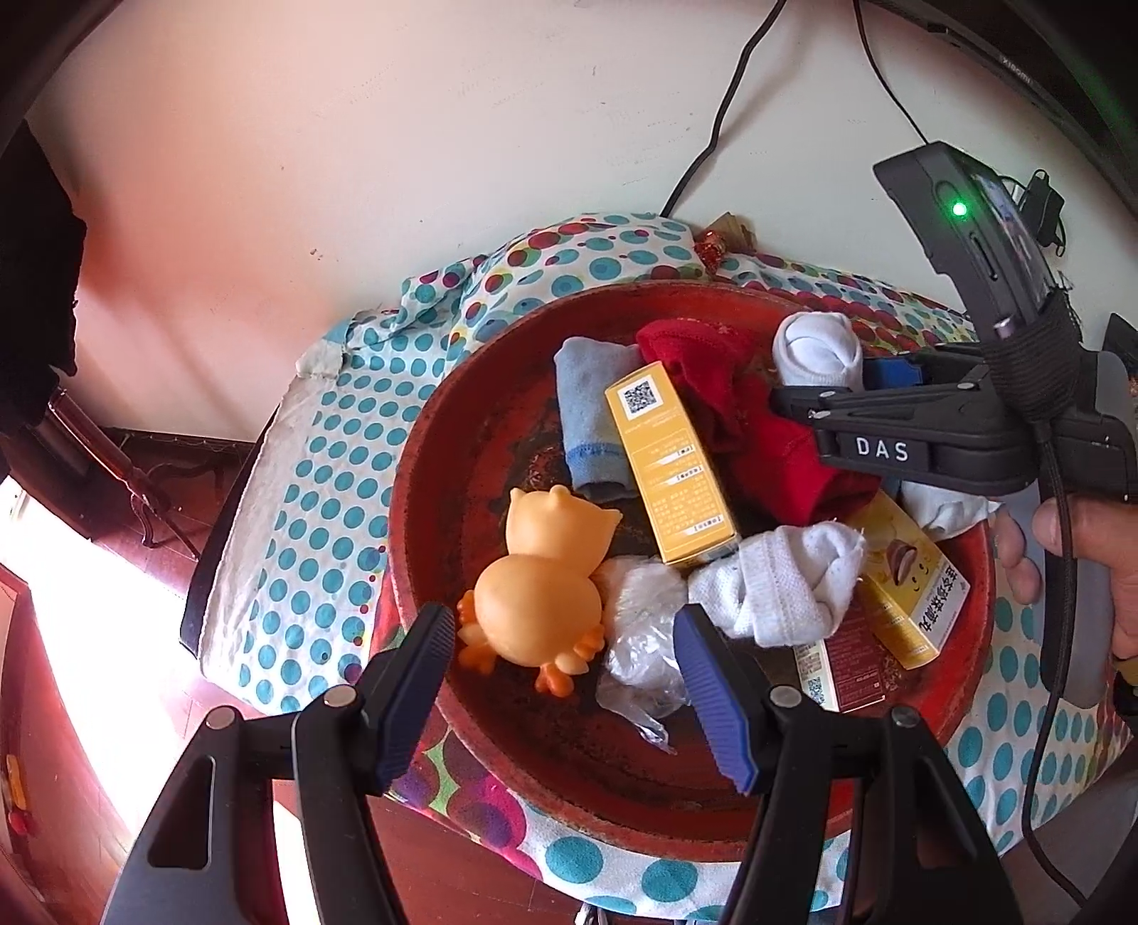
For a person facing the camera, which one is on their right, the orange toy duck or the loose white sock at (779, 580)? the orange toy duck
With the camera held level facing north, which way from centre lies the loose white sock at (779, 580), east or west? east
